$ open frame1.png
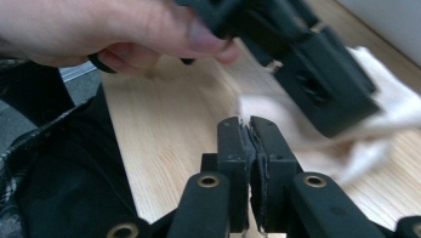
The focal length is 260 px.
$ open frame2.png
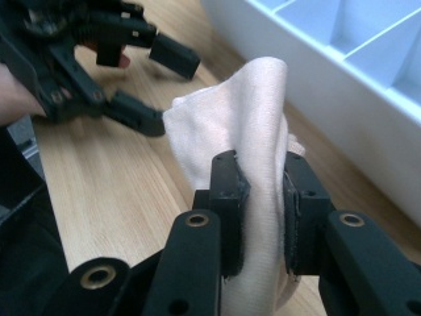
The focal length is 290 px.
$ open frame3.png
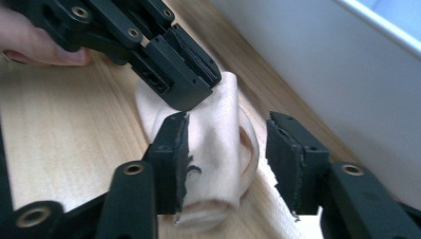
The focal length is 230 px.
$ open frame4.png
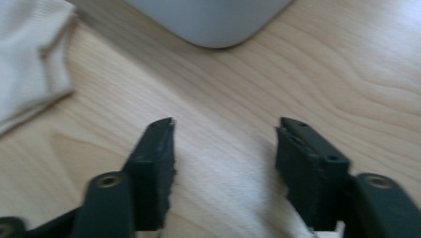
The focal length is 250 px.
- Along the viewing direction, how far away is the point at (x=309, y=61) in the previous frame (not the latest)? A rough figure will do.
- 119 millimeters
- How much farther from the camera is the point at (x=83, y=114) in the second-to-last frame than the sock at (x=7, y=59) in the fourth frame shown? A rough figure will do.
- 30 millimeters
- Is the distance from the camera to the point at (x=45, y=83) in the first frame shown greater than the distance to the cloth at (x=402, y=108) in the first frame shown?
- yes
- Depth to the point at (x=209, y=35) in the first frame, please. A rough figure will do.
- 102 millimeters
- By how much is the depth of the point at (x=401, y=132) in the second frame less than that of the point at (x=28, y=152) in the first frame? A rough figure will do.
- 178 millimeters
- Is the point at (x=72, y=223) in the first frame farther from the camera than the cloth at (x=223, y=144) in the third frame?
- yes
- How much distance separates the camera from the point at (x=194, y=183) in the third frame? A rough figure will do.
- 92 millimeters
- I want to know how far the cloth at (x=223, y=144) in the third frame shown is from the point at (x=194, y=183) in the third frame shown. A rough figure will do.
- 19 millimeters
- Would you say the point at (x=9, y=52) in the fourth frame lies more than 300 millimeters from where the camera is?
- no
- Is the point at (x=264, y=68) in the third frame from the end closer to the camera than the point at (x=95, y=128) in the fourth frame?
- yes
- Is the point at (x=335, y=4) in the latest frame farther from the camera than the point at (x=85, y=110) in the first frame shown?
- no
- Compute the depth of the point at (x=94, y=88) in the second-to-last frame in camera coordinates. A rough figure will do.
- 177 millimeters
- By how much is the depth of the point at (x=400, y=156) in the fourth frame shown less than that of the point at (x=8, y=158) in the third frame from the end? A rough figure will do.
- 304 millimeters
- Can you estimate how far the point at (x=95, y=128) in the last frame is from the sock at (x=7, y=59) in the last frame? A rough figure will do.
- 71 millimeters
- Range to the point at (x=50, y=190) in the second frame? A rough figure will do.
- 241 millimeters
